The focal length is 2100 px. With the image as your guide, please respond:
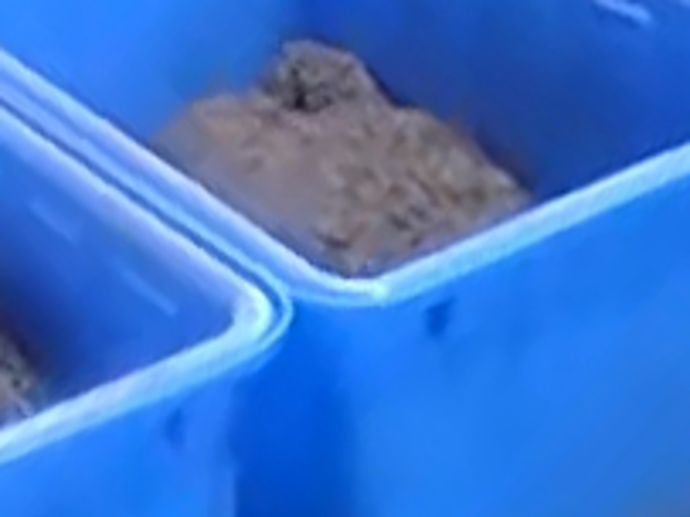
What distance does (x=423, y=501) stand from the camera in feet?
4.354

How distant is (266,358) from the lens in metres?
1.129

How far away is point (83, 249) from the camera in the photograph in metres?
1.264

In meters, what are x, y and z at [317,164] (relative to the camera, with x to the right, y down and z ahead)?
(-0.021, -0.071, 1.597)

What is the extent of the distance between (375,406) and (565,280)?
0.187 m

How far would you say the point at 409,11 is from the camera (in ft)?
5.302

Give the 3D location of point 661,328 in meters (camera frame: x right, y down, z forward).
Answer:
(0.204, 0.045, 1.374)

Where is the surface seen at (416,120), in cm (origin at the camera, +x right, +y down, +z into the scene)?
(5.6, -10.8, 165.1)

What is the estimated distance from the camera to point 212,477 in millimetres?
1175

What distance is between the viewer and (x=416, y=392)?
120.9 centimetres

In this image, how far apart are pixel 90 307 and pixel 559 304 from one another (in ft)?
0.956

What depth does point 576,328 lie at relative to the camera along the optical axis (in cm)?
134.3

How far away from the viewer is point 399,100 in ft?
5.454

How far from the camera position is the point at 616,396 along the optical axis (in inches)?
54.48
